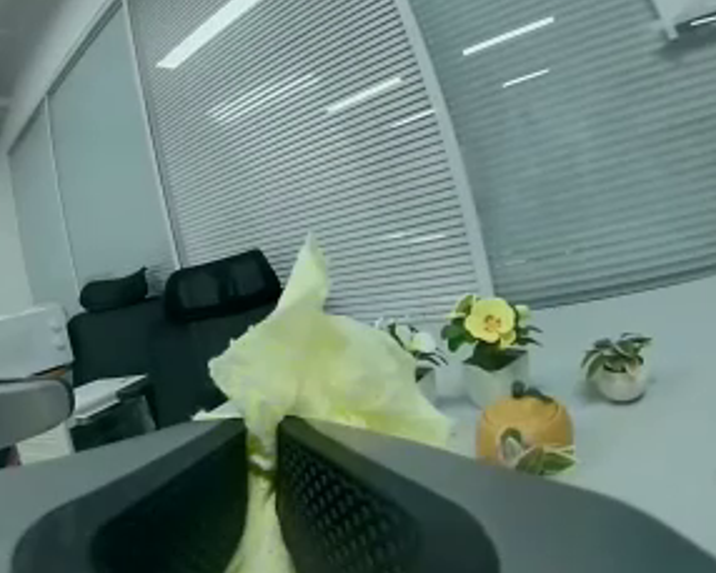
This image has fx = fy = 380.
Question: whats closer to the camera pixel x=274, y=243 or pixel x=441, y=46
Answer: pixel x=441, y=46

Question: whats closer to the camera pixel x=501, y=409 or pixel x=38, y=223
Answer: pixel x=501, y=409

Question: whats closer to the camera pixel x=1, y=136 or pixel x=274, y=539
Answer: pixel x=274, y=539

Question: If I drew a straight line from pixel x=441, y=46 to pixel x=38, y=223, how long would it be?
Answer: 114.4 inches

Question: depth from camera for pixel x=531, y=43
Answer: 29.7 inches

